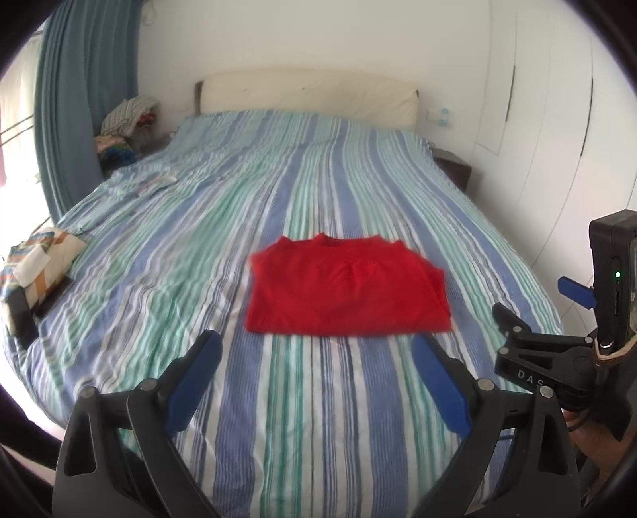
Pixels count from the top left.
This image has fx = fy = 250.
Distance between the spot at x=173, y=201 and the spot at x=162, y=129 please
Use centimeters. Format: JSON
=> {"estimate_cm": 171.5}
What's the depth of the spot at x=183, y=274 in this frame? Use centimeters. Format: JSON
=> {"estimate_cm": 46.2}
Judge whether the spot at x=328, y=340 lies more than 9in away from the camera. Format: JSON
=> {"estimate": true}
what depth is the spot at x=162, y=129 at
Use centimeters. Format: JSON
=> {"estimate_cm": 170.5}
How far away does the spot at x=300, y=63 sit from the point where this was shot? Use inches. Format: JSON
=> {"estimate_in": 54.4}
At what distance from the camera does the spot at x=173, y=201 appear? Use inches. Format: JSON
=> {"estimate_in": 28.1}
